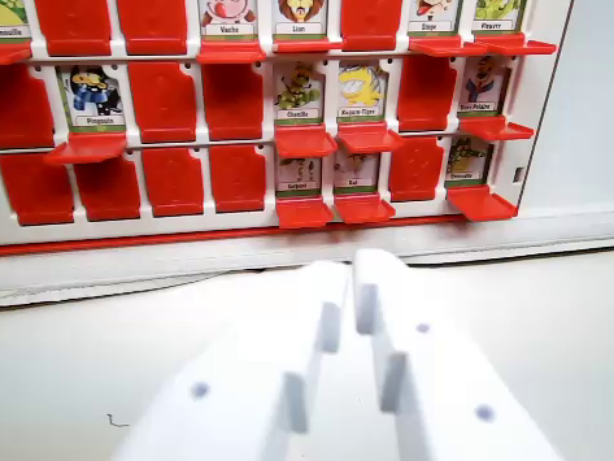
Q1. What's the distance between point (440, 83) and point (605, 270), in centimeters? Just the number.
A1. 16.9

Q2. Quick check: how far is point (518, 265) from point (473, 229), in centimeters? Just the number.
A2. 4.1

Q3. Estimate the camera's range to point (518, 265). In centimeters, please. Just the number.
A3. 28.1

